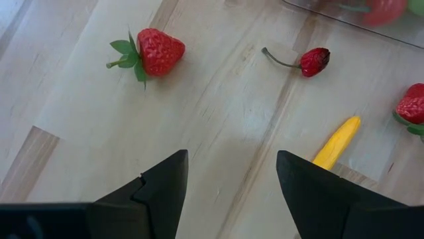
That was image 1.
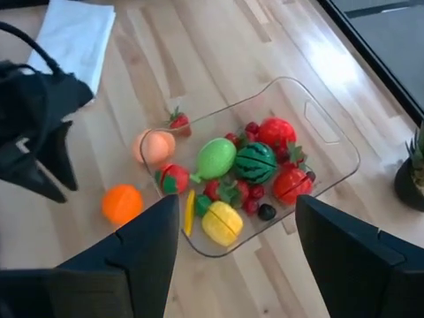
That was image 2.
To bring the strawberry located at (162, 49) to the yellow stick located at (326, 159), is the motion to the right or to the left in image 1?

right

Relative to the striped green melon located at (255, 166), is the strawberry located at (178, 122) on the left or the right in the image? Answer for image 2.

left

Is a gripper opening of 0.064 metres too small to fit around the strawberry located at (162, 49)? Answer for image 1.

no

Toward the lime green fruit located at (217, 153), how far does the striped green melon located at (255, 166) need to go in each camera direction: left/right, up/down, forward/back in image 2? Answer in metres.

left by 0.053 metres, up by 0.019 metres and forward by 0.010 metres

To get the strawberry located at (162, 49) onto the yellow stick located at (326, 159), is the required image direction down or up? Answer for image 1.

down

